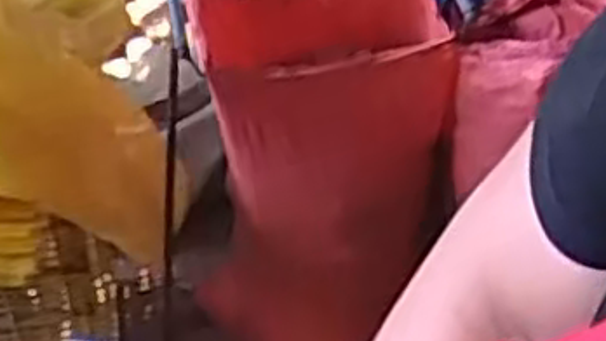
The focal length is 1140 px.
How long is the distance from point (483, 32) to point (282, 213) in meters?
0.344

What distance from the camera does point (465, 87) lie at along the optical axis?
1.226 metres

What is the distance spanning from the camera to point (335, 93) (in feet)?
3.997

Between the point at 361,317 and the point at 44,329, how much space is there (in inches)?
15.62

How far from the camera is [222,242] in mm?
1765

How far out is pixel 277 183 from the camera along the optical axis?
1.285m

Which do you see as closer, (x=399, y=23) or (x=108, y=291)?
(x=399, y=23)

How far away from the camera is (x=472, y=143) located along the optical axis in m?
1.263

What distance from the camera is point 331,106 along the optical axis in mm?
1228

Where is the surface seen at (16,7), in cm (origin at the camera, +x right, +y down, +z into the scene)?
(-33.7, -19.2, 134.2)

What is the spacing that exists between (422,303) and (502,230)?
5.8cm

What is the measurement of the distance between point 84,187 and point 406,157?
1.194 feet

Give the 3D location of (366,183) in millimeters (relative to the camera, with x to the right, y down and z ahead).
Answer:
(73, 15, 1310)

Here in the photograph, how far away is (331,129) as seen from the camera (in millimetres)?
1251

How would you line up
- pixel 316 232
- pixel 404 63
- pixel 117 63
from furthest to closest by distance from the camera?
pixel 117 63, pixel 316 232, pixel 404 63

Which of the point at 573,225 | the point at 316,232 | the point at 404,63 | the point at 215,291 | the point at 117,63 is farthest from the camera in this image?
the point at 117,63

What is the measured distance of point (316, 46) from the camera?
1.362m

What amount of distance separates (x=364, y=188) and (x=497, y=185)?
0.864m

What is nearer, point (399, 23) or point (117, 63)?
point (399, 23)

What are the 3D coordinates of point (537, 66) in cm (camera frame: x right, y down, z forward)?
(24.8, -11.0, 119.3)

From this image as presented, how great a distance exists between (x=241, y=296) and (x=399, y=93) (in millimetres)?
525

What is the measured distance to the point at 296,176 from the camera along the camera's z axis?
1281 mm

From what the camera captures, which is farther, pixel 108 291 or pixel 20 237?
pixel 108 291
